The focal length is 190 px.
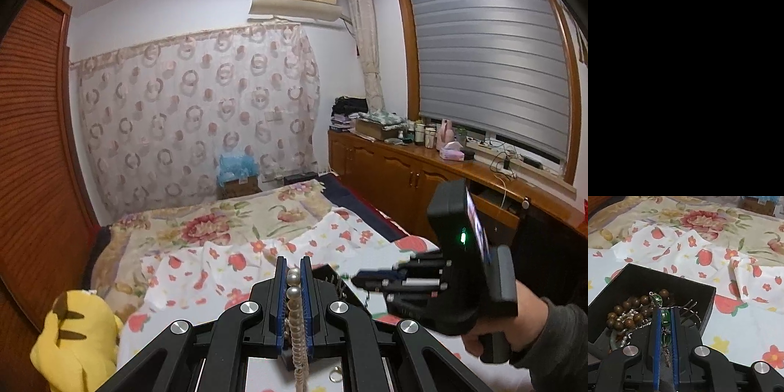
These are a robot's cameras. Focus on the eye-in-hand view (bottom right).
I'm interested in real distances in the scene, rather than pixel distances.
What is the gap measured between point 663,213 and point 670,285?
98.8cm

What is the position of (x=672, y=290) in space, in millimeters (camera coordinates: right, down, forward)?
(-17, -4, 255)

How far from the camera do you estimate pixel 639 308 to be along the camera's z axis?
25.6cm

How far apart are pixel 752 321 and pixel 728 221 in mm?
933

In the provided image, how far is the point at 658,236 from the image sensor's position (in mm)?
869

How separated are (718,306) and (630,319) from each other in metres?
0.129

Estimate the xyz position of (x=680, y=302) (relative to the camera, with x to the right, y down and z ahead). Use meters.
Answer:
(-0.007, 0.012, 0.262)

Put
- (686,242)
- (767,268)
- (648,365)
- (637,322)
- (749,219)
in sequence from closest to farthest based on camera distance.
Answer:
(648,365)
(637,322)
(767,268)
(686,242)
(749,219)

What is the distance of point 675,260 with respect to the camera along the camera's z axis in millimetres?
745

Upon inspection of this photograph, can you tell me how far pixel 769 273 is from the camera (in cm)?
71.0

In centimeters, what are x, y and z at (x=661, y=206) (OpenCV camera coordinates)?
(-15.1, -57.0, 115.0)

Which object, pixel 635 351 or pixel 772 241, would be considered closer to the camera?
pixel 635 351

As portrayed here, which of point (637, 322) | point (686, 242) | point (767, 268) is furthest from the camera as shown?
point (686, 242)

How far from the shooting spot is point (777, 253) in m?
0.872

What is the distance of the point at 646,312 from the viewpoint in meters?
0.246

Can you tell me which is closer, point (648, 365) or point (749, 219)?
point (648, 365)

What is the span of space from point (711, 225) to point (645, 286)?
875 mm

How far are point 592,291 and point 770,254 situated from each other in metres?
0.823

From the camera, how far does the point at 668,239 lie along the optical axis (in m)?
0.863

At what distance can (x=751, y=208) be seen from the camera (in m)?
1.559

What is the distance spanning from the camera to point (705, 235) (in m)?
0.950

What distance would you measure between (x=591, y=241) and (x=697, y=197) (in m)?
1.512
